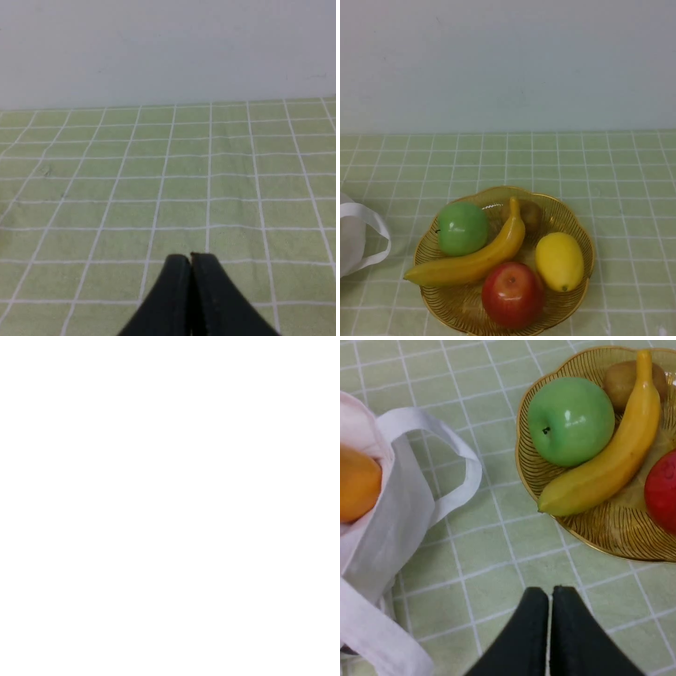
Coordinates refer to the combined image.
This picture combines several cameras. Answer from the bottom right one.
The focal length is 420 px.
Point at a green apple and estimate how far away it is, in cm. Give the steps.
Location: (571, 421)
Opposite edges: (531, 438), (610, 401)
Apparent size = √((610 - 531)² + (438 - 401)²) = 87 px
Real size ≈ 7.8 cm
Depth = focal length × real size / apparent size = 420 × 7.8 / 87 = 37.7 cm
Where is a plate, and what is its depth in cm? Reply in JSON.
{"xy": [662, 555], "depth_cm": 36.2}
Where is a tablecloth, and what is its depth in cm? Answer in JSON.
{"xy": [503, 541], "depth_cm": 37.8}
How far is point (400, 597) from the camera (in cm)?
34.8
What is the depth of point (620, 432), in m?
0.40
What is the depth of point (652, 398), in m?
0.40
